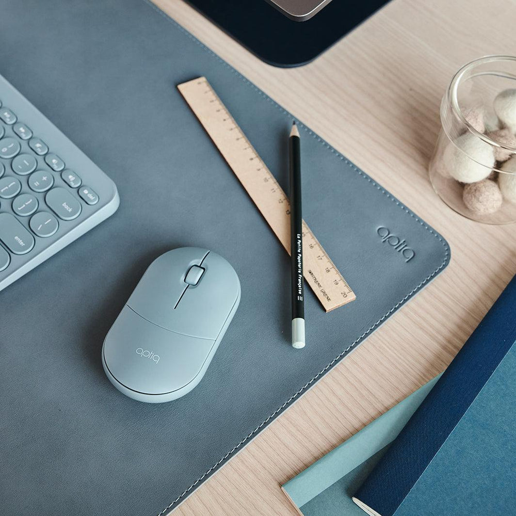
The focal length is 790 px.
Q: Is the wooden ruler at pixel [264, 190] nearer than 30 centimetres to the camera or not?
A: No
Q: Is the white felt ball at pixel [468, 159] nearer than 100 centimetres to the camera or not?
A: Yes
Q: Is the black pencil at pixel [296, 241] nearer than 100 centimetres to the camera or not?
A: Yes
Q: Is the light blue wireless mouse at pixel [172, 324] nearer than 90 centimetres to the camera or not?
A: Yes
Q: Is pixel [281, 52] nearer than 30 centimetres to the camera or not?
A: No
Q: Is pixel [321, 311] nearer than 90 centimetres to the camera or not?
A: Yes
